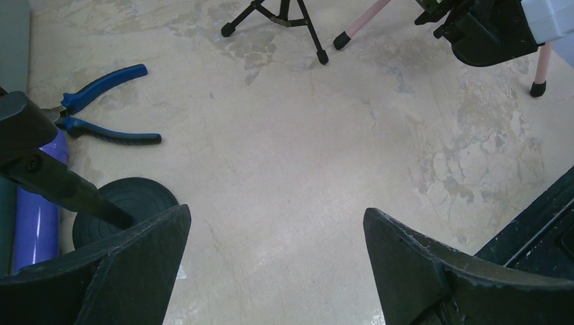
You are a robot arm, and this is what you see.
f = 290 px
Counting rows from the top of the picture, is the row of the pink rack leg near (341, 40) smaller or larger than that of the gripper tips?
Smaller

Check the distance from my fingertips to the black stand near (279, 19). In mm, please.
399 millimeters

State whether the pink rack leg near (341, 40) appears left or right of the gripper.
Right

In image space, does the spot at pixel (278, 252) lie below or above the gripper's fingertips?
Below

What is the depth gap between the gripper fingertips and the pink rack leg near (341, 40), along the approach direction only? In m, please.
0.377 meters

